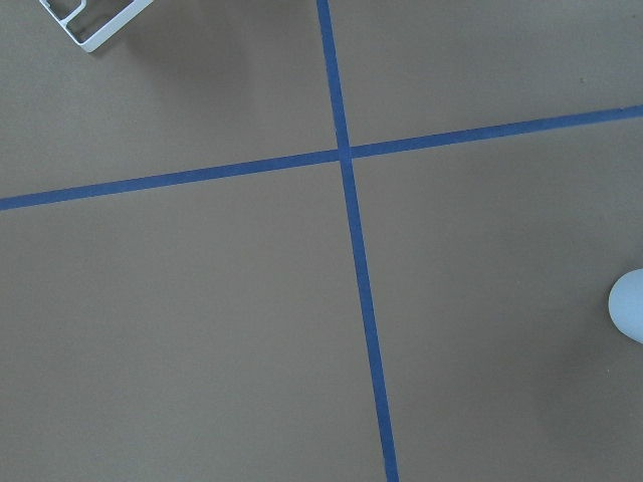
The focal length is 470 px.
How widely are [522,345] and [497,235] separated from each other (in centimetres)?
9.3

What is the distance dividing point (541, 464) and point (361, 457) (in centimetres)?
14.7

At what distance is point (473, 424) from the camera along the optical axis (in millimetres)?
383

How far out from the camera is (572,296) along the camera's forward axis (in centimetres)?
38.4

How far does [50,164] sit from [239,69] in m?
0.180

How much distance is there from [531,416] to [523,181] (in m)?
0.194

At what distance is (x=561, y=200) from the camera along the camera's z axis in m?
0.387

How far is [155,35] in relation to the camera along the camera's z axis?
1.312ft

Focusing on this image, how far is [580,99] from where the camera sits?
0.389m

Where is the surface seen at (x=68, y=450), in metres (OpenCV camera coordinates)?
(-0.212, 0.173, 0.390)

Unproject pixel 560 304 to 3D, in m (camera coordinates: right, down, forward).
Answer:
(0.196, 0.050, 0.385)

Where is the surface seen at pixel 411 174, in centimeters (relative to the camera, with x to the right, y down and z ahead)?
(7.5, -5.8, 39.1)

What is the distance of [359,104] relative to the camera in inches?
15.50

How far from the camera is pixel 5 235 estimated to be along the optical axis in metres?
0.397

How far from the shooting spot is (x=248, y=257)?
15.41 inches

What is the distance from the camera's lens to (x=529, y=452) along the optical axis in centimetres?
38.2

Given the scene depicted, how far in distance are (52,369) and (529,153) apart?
0.439 metres

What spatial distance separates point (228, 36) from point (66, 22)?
13.8cm
